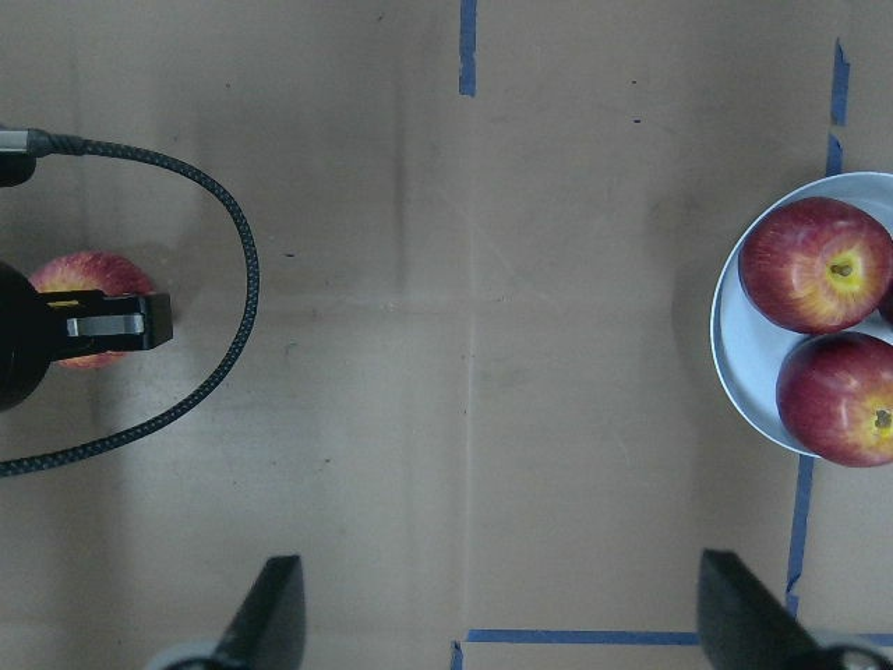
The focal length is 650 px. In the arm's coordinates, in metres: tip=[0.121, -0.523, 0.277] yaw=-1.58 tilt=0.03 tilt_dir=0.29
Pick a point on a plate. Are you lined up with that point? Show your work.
Plate: at (748, 345)
Where the gripper would land: (472, 388)
Gap right in the image ≈ 0.179 m
Gap up in the image ≈ 0.026 m
Image right, in the arm's axes = (cos(yaw), sin(yaw)) = (cos(-1.58), sin(-1.58)) = (-0.009, -1.000)
Image up, in the arm's axes = (-sin(yaw), cos(yaw)) = (1.000, -0.009)
Move = gap right × image right + gap up × image up = 0.179 × (-0.009, -1.000) + 0.026 × (1.000, -0.009) = (0.024, -0.179) m
New position = tip + move = (0.121, -0.523) + (0.024, -0.179) = (0.145, -0.702) m
Distance to move = √(0.024² + (-0.179)²) = 0.181 m
Lined up (within 0.02 m)? 0.181 ≥ 0.02, so no
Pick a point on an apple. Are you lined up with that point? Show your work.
Apple: at (816, 258)
Where the gripper would land: (472, 388)
Gap right in the image ≈ 0.187 m
Gap up in the image ≈ 0.080 m
Image right, in the arm's axes = (cos(yaw), sin(yaw)) = (cos(-1.58), sin(-1.58)) = (-0.009, -1.000)
Image up, in the arm's axes = (-sin(yaw), cos(yaw)) = (1.000, -0.009)
Move = gap right × image right + gap up × image up = 0.187 × (-0.009, -1.000) + 0.080 × (1.000, -0.009) = (0.078, -0.188) m
New position = tip + move = (0.121, -0.523) + (0.078, -0.188) = (0.199, -0.711) m
Distance to move = √(0.078² + (-0.188)²) = 0.204 m
Lined up (within 0.02 m)? 0.204 ≥ 0.02, so no
